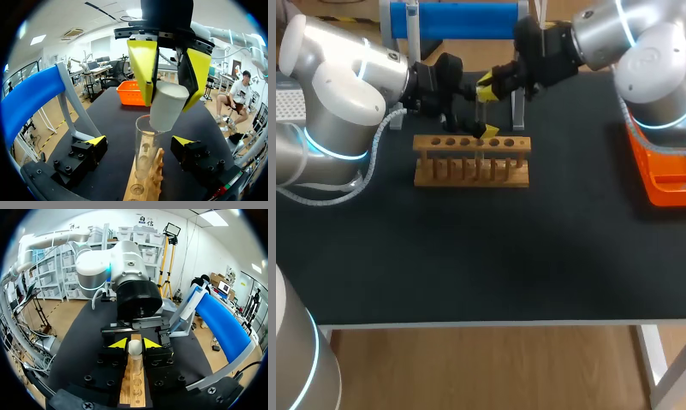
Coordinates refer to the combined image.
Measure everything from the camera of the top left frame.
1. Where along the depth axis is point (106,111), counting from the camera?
42.0 cm
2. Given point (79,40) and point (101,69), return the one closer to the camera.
point (101,69)
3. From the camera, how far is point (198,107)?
43.0 cm
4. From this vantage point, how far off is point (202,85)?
6.3 cm
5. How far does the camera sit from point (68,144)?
23.5 cm
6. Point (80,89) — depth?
301.2 cm
